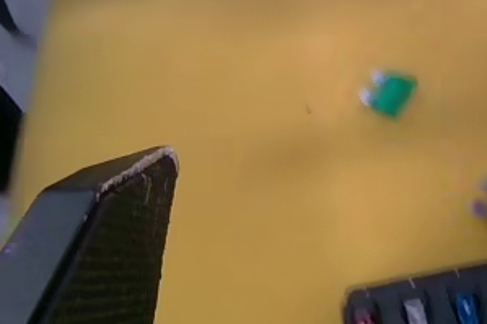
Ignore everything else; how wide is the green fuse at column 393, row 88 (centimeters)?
1.7 cm
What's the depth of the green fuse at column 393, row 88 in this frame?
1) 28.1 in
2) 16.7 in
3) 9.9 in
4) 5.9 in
3)
